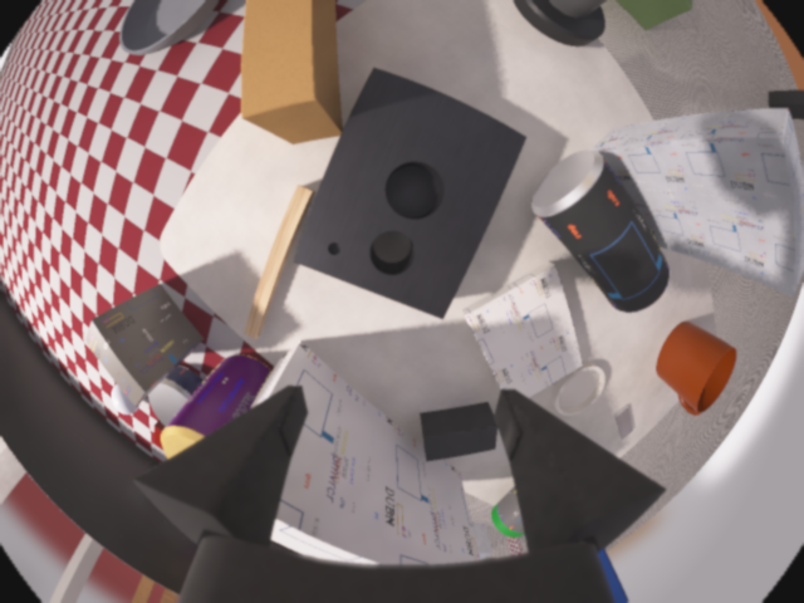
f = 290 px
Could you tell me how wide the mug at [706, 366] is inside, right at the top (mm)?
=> 87
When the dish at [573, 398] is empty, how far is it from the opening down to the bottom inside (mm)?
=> 8
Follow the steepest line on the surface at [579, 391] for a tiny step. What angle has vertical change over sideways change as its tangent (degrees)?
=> 0
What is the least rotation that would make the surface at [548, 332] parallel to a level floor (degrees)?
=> 0
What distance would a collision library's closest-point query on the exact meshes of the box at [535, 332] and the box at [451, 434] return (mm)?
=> 16
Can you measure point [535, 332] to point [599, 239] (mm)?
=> 98
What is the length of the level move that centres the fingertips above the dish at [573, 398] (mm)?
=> 216
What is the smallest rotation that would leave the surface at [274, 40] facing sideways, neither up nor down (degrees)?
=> 90
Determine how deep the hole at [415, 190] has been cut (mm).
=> 23
